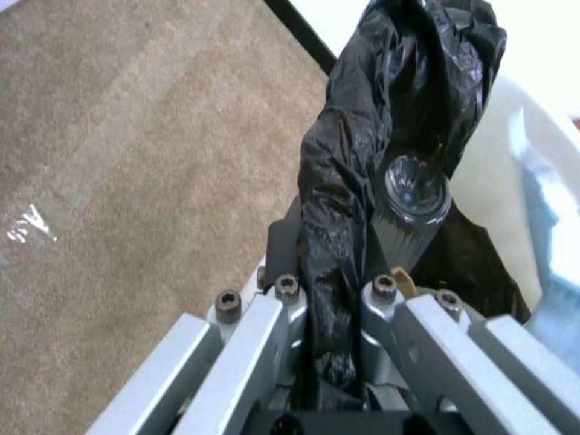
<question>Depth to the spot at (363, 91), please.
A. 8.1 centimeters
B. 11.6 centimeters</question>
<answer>B. 11.6 centimeters</answer>
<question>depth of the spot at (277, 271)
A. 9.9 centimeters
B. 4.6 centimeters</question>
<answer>A. 9.9 centimeters</answer>
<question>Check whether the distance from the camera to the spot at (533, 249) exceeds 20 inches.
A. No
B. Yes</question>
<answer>A. No</answer>
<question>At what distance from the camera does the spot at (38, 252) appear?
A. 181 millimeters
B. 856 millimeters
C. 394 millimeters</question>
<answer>C. 394 millimeters</answer>
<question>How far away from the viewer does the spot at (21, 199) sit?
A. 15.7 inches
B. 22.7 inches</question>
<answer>A. 15.7 inches</answer>
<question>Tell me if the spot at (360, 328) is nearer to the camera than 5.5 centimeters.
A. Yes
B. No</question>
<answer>B. No</answer>
